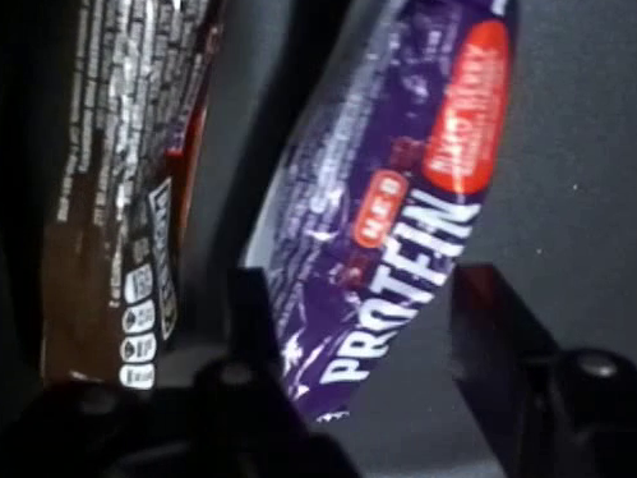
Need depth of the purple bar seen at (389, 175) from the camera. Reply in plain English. From the lens, the purple bar seen at (389, 175) is about 17.8 centimeters away.
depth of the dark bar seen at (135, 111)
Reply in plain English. The dark bar seen at (135, 111) is at a depth of 17.6 centimeters.
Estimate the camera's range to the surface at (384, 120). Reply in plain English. In this image, the depth of the surface at (384, 120) is roughly 17.7 centimeters.
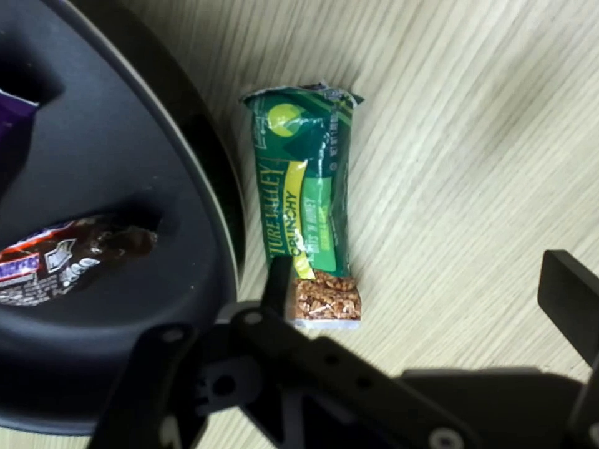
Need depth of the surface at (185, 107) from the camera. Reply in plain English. From the lens, the surface at (185, 107) is about 16.8 centimeters away.
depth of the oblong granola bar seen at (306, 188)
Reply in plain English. The oblong granola bar seen at (306, 188) is at a depth of 20.0 centimeters.
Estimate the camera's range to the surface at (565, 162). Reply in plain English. In this image, the depth of the surface at (565, 162) is roughly 20.0 centimeters.
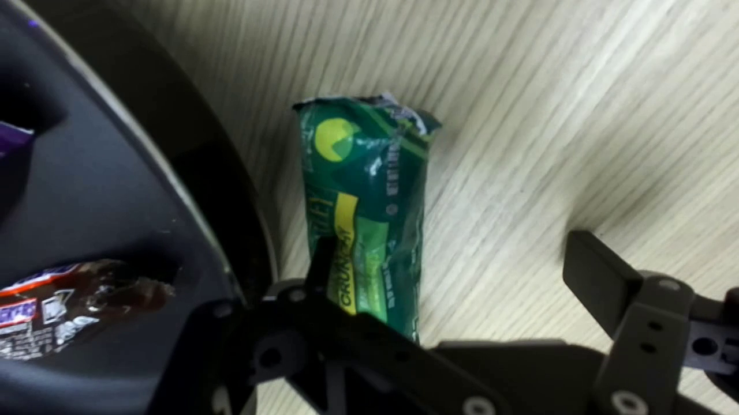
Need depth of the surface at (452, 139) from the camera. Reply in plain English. From the lens, the surface at (452, 139) is about 15.5 centimeters away.
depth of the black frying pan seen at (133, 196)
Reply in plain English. The black frying pan seen at (133, 196) is at a depth of 18.3 centimeters.
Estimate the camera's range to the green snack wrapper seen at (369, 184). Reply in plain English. In this image, the depth of the green snack wrapper seen at (369, 184) is roughly 13.2 centimeters.
